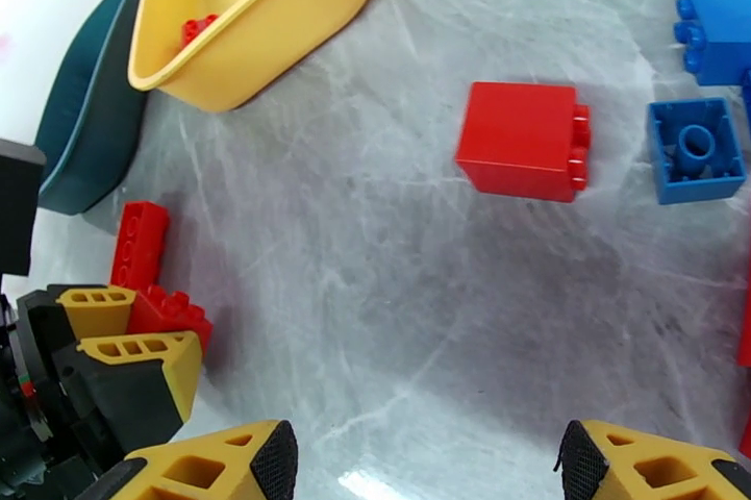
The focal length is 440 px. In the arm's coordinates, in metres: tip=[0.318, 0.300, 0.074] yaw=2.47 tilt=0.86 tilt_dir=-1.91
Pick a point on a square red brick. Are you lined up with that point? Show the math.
Square red brick: pixel (523, 142)
Going straight down, the gripper lands at: (496, 413)
Offset right in the picture ≈ 0.021 m
Offset up in the picture ≈ 0.087 m
Picture right, in the arm's axes = (cos(yaw), sin(yaw)) = (cos(2.47), sin(2.47)) = (-0.783, 0.622)
Picture up, in the arm's axes = (-sin(yaw), cos(yaw)) = (-0.622, -0.783)
Move = offset right · picture right + offset up · picture up = 0.021 · (-0.783, 0.622) + 0.087 · (-0.622, -0.783) = (-0.071, -0.055) m
New position = tip + move = (0.318, 0.300) + (-0.071, -0.055) = (0.247, 0.245) m
Length of the move = √((-0.071)² + (-0.055)²) = 0.090 m
Lined up (within 0.02 m)? 0.090 ≥ 0.02, so no
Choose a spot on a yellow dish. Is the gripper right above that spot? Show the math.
Yellow dish: pixel (299, 13)
Going straight down, the gripper lands at: (496, 413)
Offset right in the picture ≈ -0.078 m
Offset up in the picture ≈ 0.183 m
Picture right, in the arm's axes = (cos(yaw), sin(yaw)) = (cos(2.47), sin(2.47)) = (-0.783, 0.622)
Picture up, in the arm's axes = (-sin(yaw), cos(yaw)) = (-0.622, -0.783)
Move = offset right · picture right + offset up · picture up = -0.078 · (-0.783, 0.622) + 0.183 · (-0.622, -0.783) = (-0.053, -0.192) m
New position = tip + move = (0.318, 0.300) + (-0.053, -0.192) = (0.265, 0.108) m
Length of the move = √((-0.053)² + (-0.192)²) = 0.199 m
Lined up (within 0.02 m)? 0.199 ≥ 0.02, so no
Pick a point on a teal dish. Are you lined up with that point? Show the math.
Teal dish: pixel (86, 116)
Going straight down, the gripper lands at: (496, 413)
Offset right in the picture ≈ -0.262 m
Offset up in the picture ≈ 0.169 m
Picture right, in the arm's axes = (cos(yaw), sin(yaw)) = (cos(2.47), sin(2.47)) = (-0.783, 0.622)
Picture up, in the arm's axes = (-sin(yaw), cos(yaw)) = (-0.622, -0.783)
Move = offset right · picture right + offset up · picture up = -0.262 · (-0.783, 0.622) + 0.169 · (-0.622, -0.783) = (0.100, -0.295) m
New position = tip + move = (0.318, 0.300) + (0.100, -0.295) = (0.418, 0.005) m
Length of the move = √(0.100² + (-0.295)²) = 0.311 m
Lined up (within 0.02 m)? 0.311 ≥ 0.02, so no
